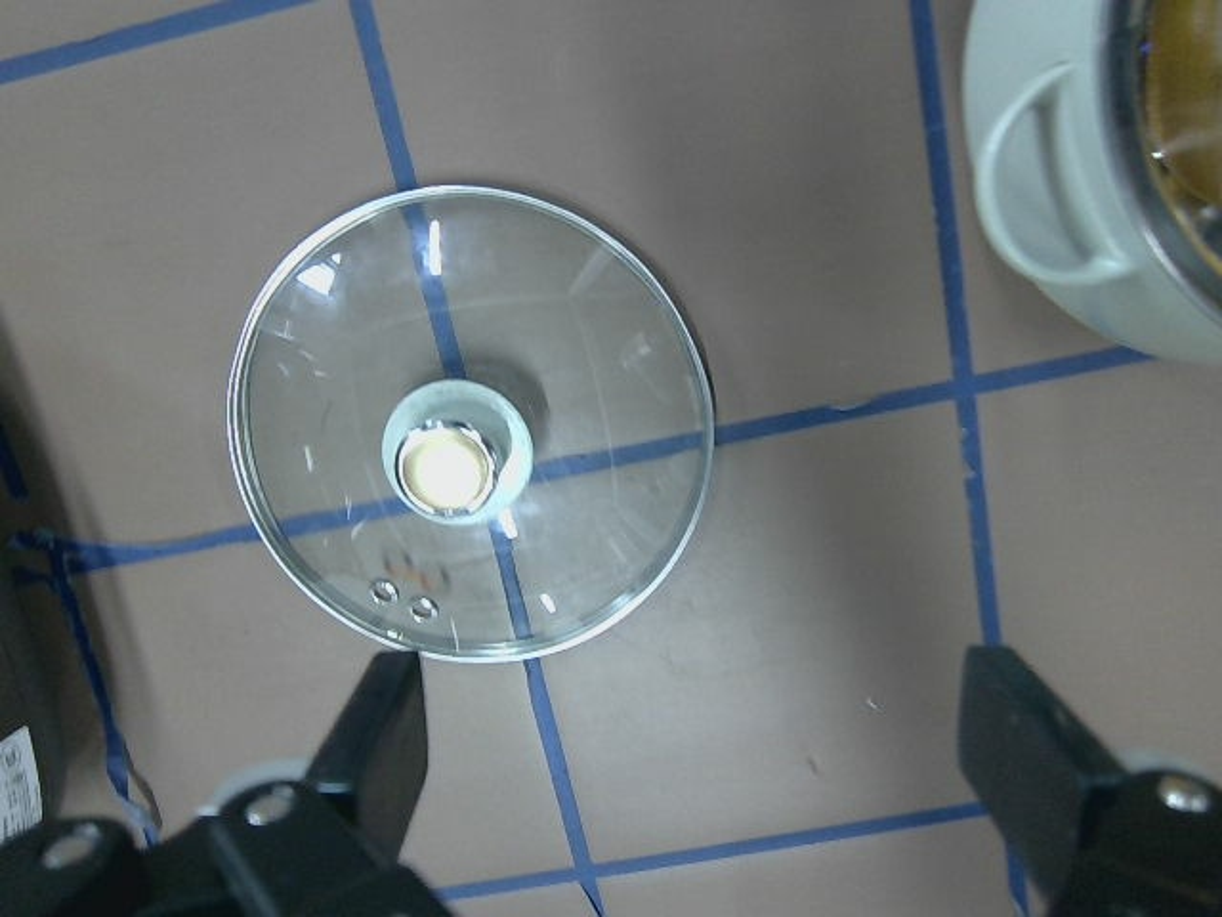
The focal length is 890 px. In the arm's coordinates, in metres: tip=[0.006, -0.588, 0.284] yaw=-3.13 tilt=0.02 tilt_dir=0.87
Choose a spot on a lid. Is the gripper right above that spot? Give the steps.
Lid: at (472, 400)
Going straight down, the gripper lands at: (671, 406)
Offset right in the picture ~ -0.088 m
Offset up in the picture ~ 0.012 m
Picture right, in the arm's axes = (cos(yaw), sin(yaw)) = (cos(-3.13), sin(-3.13)) = (-1.000, -0.012)
Picture up, in the arm's axes = (-sin(yaw), cos(yaw)) = (0.012, -1.000)
Move = offset right * picture right + offset up * picture up = -0.088 * (-1.000, -0.012) + 0.012 * (0.012, -1.000) = (0.088, -0.011) m
Goal = tip + move = (0.006, -0.588) + (0.088, -0.011) = (0.094, -0.599) m
Length of the move = sqrt(0.088**2 + (-0.011)**2) = 0.089 m
Lined up (within 0.02 m)? 0.089 >= 0.02, so no
